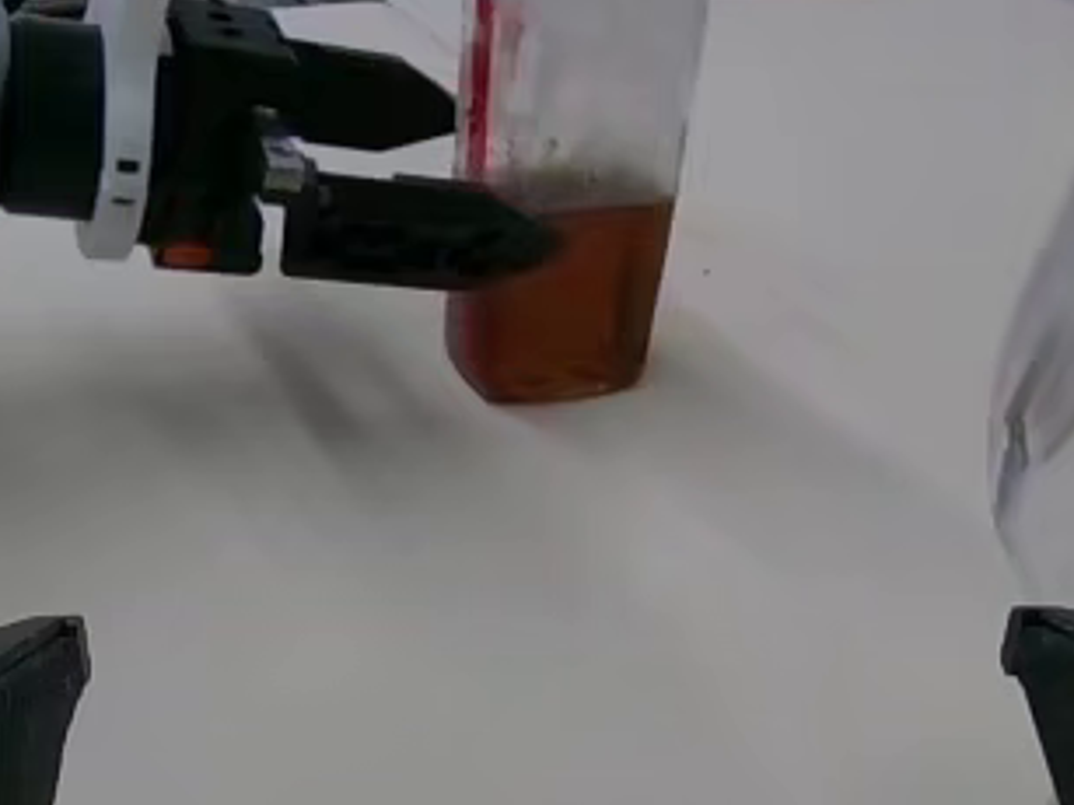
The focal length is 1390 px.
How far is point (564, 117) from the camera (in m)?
0.367
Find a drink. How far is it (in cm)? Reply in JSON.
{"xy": [557, 334], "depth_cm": 40.4}
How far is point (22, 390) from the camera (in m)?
0.414
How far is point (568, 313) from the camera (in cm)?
40.1
